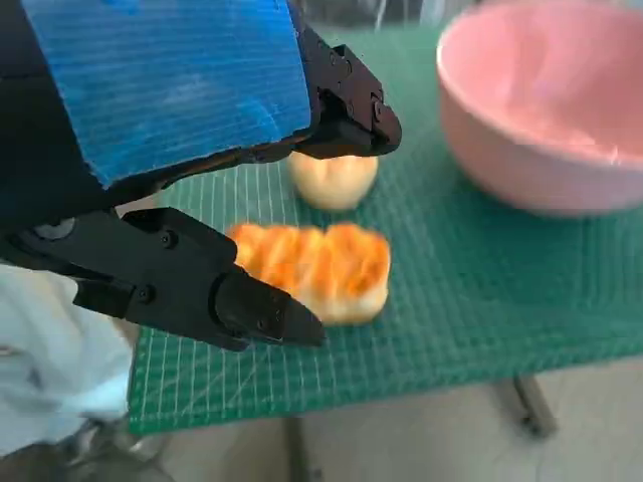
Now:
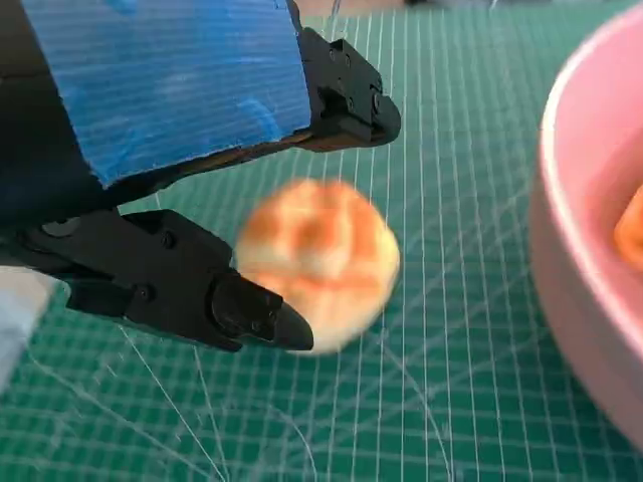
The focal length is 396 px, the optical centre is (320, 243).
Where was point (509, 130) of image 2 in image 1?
[415, 92]
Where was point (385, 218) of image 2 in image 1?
hidden
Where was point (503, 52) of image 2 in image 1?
[401, 51]
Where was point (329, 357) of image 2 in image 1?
[349, 212]
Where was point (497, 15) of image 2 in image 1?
[392, 30]
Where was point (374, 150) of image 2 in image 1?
hidden
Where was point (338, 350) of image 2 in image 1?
[353, 208]
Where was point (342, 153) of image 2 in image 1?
hidden
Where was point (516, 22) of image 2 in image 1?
[404, 34]
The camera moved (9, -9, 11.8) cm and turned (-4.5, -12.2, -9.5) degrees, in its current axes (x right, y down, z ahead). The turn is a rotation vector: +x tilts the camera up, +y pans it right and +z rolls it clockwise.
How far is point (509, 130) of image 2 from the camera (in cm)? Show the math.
Match in image 1: (415, 92)
Lens distortion: small
Without the rotation = (415, 92) rotated by (4.5, 12.2, 9.5) degrees = (546, 68)
Parallax in y = 68 − 130 = -62 px
Pixels from centre = 68 − 243 = -175 px
Depth = (focal length × move down − pixels from centre × move ahead) ÷ parallax = (396 × (-9) − (-175) × 11.8) ÷ (-62) = (-3564 − (-2065)) ÷ (-62) = -1499 ÷ (-62) = 24.2 cm
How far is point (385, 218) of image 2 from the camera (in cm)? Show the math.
Match in image 1: hidden, so can't triangulate
Depth ≈ 21.4 cm
